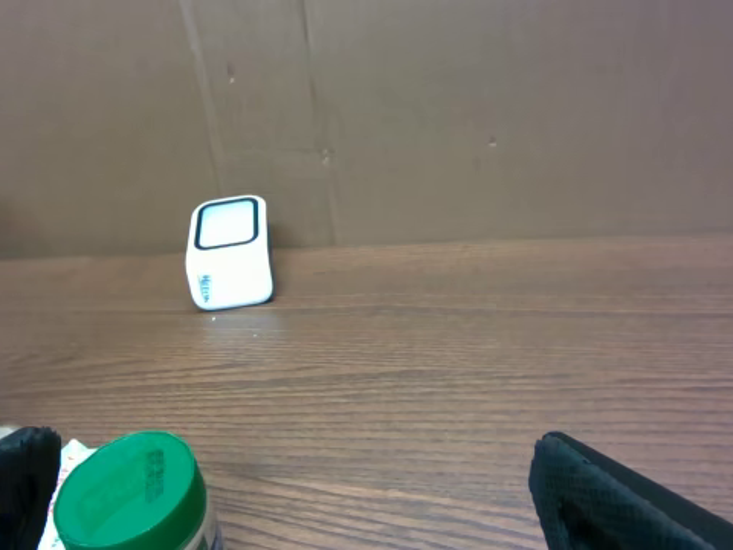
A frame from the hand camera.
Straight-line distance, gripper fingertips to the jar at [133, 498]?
It measures 159mm.
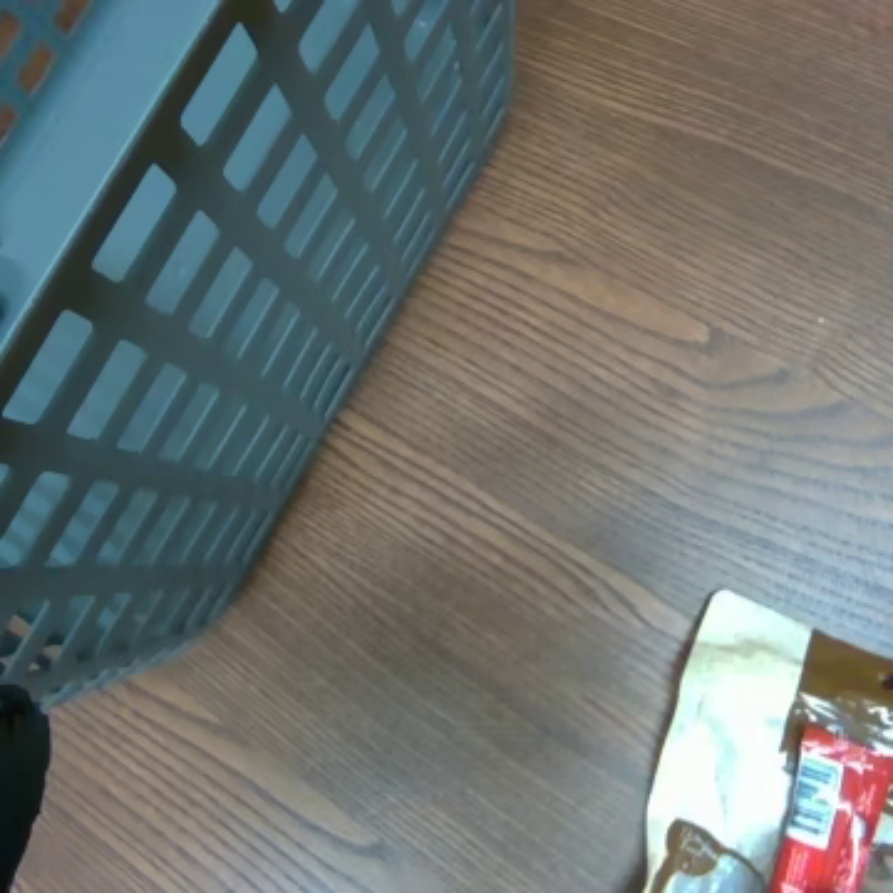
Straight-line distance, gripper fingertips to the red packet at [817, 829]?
It measures 286mm.
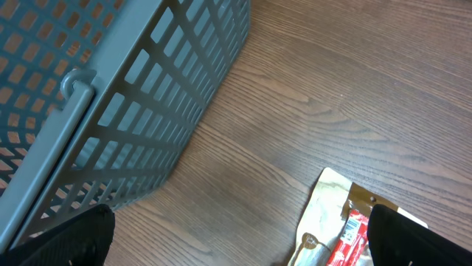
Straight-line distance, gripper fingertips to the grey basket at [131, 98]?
It measures 134mm.
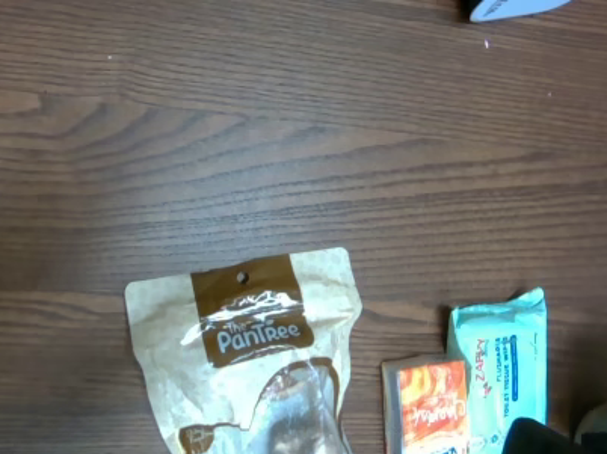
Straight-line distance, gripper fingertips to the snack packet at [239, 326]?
It measures 214mm.
